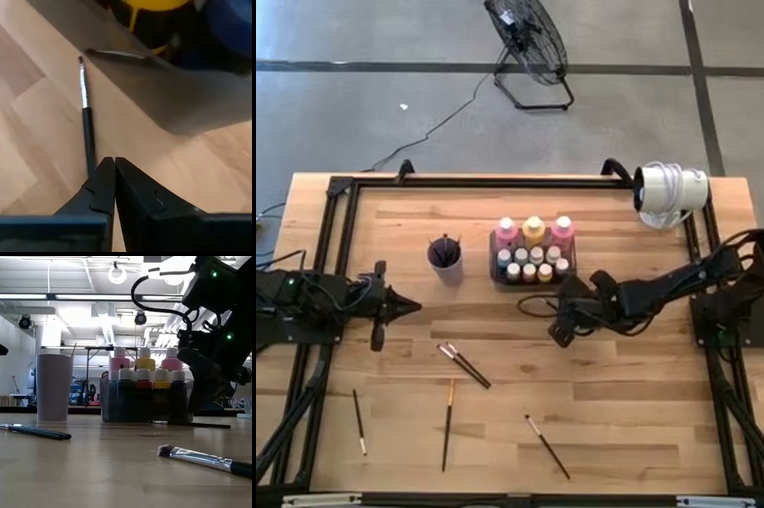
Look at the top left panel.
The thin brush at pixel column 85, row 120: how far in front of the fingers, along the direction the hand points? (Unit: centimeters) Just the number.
3.4
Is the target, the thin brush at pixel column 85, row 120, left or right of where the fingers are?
left
